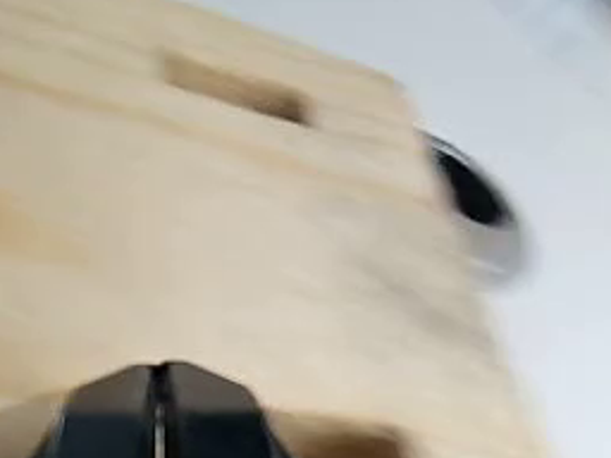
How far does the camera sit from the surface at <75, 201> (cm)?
12.0 cm
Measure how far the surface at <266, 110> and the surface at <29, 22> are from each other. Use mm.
56 mm
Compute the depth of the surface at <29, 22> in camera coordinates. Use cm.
14.5 cm
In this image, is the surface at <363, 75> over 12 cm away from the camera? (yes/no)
Yes
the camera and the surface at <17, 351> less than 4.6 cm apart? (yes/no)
No
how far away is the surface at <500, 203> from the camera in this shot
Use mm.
254 mm
